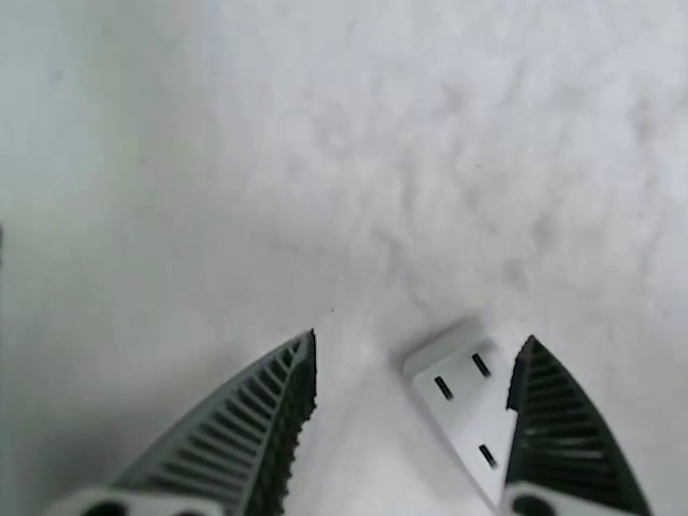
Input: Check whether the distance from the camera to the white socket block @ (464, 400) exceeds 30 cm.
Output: no
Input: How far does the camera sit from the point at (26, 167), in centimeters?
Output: The distance from the camera to the point at (26, 167) is 18 cm.
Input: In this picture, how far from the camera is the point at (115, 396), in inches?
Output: The point at (115, 396) is at a depth of 7 in.
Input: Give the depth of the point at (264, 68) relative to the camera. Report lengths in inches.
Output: Looking through the camera, the point at (264, 68) is about 7 in away.
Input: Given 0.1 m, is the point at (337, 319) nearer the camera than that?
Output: no
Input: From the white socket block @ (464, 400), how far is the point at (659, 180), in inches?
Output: The distance separating the white socket block @ (464, 400) and the point at (659, 180) is roughly 4 in.
